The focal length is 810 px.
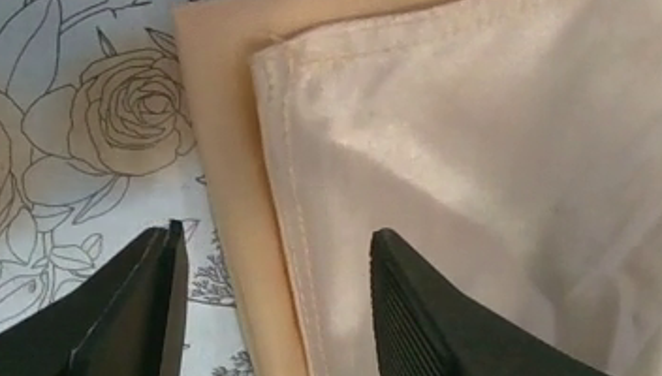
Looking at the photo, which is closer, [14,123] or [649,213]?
[14,123]

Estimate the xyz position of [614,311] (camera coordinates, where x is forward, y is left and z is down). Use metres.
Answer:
(0.252, -0.085, 0.037)

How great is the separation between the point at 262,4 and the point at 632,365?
0.187 m

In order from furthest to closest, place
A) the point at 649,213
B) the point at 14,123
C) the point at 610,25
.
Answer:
the point at 649,213, the point at 610,25, the point at 14,123

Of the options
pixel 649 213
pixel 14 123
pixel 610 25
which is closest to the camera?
pixel 14 123

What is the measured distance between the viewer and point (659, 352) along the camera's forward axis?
0.894 feet

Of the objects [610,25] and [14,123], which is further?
[610,25]

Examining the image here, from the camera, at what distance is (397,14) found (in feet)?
0.535

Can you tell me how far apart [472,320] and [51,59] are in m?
0.086

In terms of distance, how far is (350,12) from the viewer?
0.158m

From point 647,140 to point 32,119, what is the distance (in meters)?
0.158

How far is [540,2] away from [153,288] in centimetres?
11.2

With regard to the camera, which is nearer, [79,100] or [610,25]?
[79,100]

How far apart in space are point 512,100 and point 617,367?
0.119 m

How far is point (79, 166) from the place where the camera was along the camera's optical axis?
0.151 metres

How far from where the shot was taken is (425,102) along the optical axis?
17.9 centimetres

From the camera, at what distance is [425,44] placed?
0.561ft

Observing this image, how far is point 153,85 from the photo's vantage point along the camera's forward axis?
150mm

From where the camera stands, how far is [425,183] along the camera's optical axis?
19.0 cm

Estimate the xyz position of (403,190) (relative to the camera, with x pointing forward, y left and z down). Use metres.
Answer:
(0.188, -0.016, 0.000)

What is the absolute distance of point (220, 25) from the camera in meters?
0.148

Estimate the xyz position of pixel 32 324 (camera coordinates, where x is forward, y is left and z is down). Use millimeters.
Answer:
(96, 36, 16)
